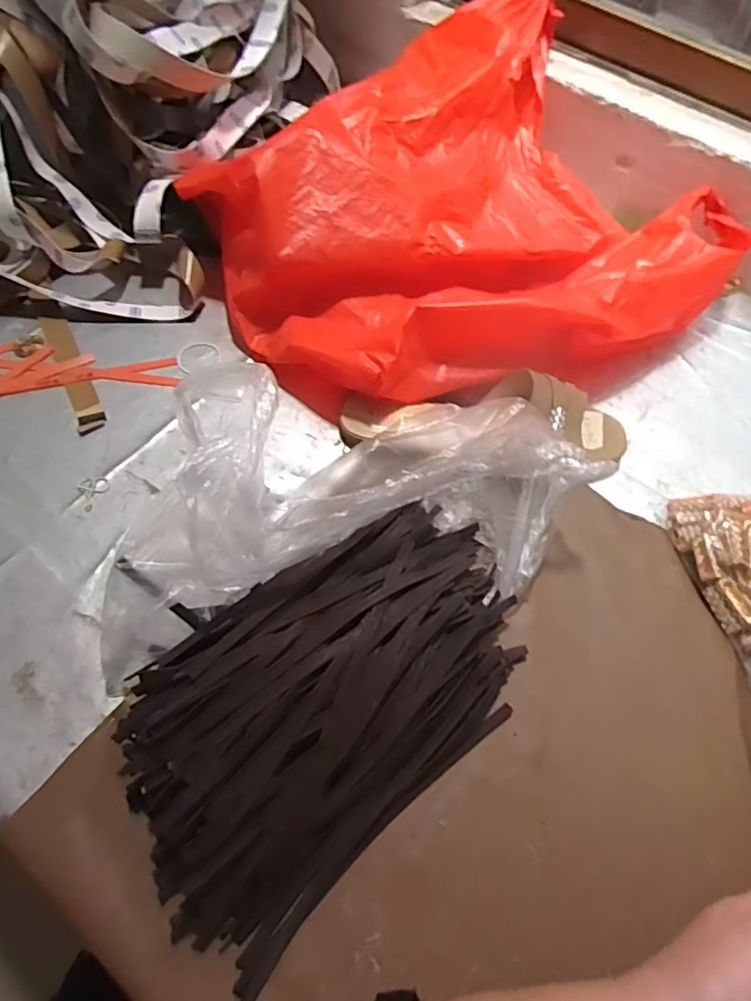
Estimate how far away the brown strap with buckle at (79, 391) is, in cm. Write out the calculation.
Endpoints: (51, 317), (94, 431)
Physical size ~ 10.7 cm
Size in pixels = sqrt((94 - 51)**2 + (431 - 317)**2) = 122 px
Focal length ~ 590 px
Depth = focal length * physical size / size in pixels = 590 * 10.7 / 122 = 51.7 cm
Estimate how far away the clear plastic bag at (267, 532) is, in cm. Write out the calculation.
Endpoints: (101, 597), (610, 474)
Physical size ~ 36.5 cm
Size in pixels = sqrt((610 - 101)**2 + (597 - 474)**2) = 524 px
Depth = focal length * physical size / size in pixels = 590 * 36.5 / 524 = 41.1 cm
